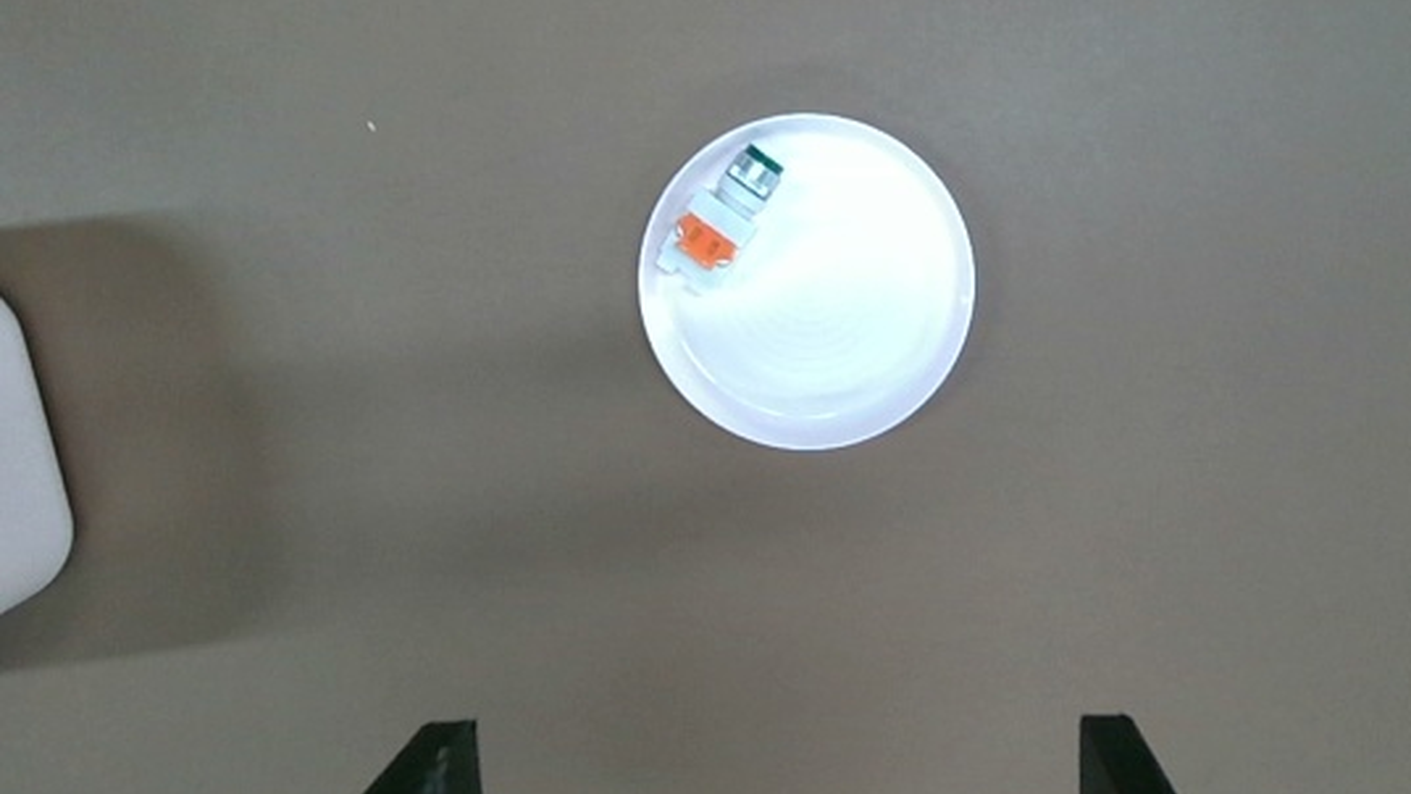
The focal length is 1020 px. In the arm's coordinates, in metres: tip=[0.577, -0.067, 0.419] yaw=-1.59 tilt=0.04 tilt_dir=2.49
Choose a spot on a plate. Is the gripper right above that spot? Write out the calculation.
Plate: at (855, 353)
Going straight down, the gripper lands at: (837, 362)
Error right in the picture ~ 0.010 m
Error up in the picture ~ 0.005 m
Picture right, in the arm's axes = (cos(yaw), sin(yaw)) = (cos(-1.59), sin(-1.59)) = (-0.019, -1.000)
Picture up, in the arm's axes = (-sin(yaw), cos(yaw)) = (1.000, -0.019)
Move = error right * picture right + error up * picture up = 0.010 * (-0.019, -1.000) + 0.005 * (1.000, -0.019) = (0.005, -0.010) m
New position = tip + move = (0.577, -0.067) + (0.005, -0.010) = (0.582, -0.077) m
Length of the move = sqrt(0.005**2 + (-0.010)**2) = 0.011 m
Lined up (within 0.02 m)? 0.011 < 0.02, so yes
